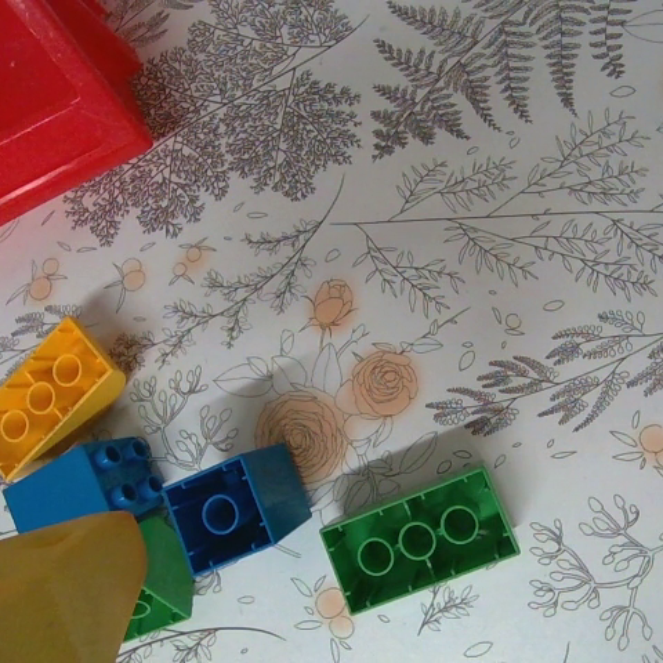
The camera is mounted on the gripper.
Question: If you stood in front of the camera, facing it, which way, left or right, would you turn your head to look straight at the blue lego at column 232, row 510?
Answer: right

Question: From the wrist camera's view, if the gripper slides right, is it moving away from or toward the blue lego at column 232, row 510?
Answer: away from

